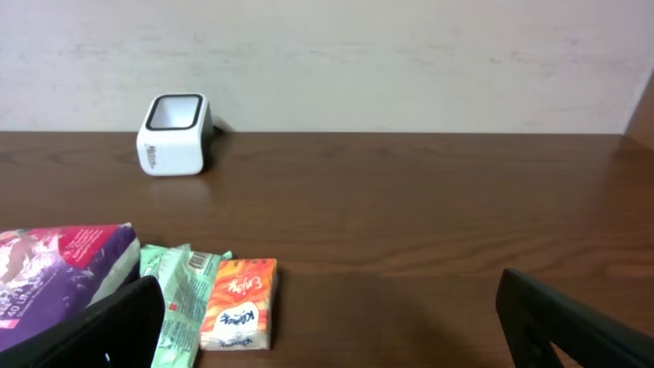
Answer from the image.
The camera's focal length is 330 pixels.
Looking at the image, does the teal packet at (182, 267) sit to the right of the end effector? No
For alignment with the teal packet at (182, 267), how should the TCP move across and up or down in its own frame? 12.1 cm to the left and 11.1 cm down
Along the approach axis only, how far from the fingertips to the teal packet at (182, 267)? 15.3 cm
